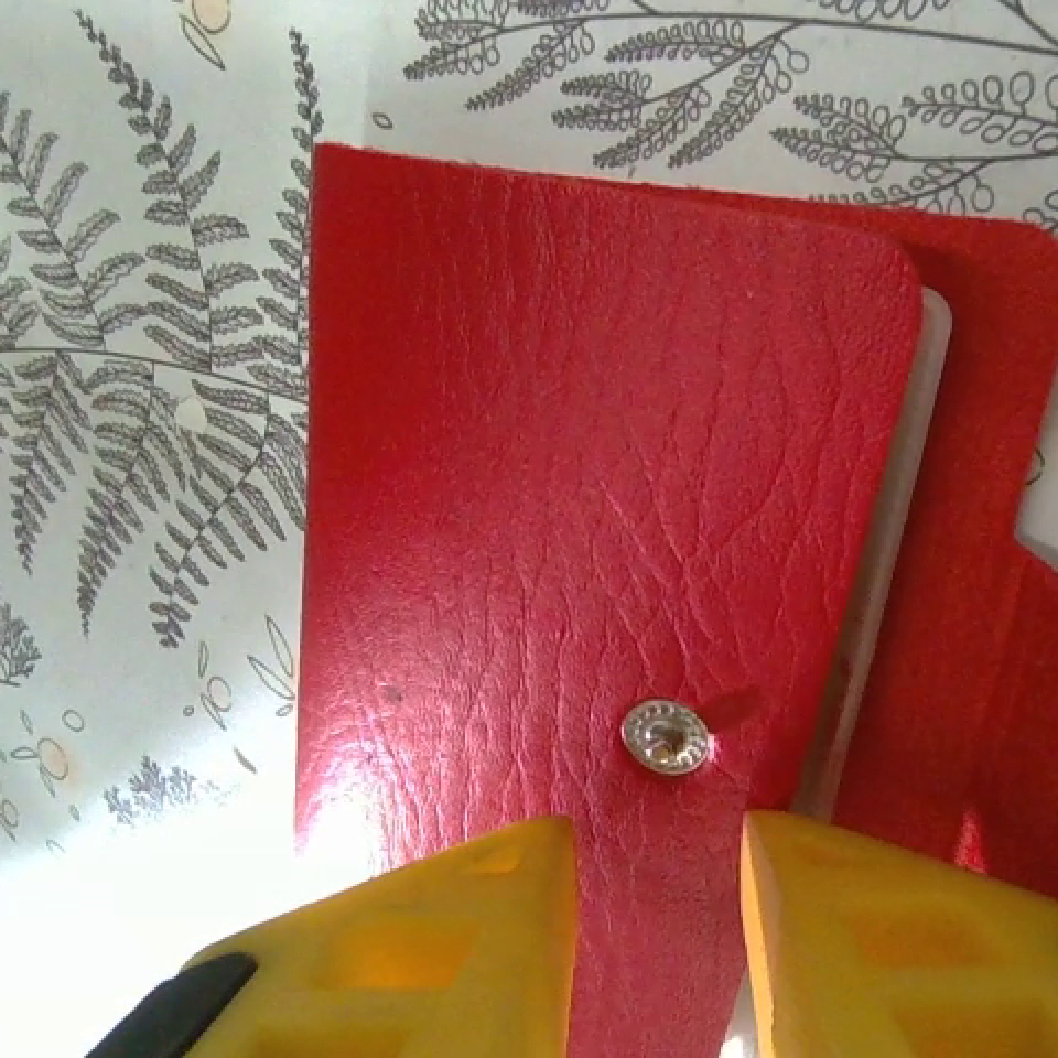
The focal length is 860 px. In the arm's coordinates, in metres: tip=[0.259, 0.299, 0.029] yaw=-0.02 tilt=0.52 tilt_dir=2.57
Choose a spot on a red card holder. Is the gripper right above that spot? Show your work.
Red card holder: at (607, 406)
Spot straight below the gripper: (674, 840)
Gap right in the picture ≈ -0.006 m
Gap up in the picture ≈ 0.048 m
Picture right, in the arm's axes = (cos(yaw), sin(yaw)) = (cos(-0.02), sin(-0.02)) = (1.000, -0.020)
Picture up, in the arm's axes = (-sin(yaw), cos(yaw)) = (0.020, 1.000)
Move = gap right * picture right + gap up * picture up = -0.006 * (1.000, -0.020) + 0.048 * (0.020, 1.000) = (-0.005, 0.048) m
New position = tip + move = (0.259, 0.299) + (-0.005, 0.048) = (0.254, 0.347) m
Length of the move = sqrt((-0.005)^2 + 0.048^2) = 0.048 m
Lined up (within 0.02 m)? 0.048 >= 0.02, so no
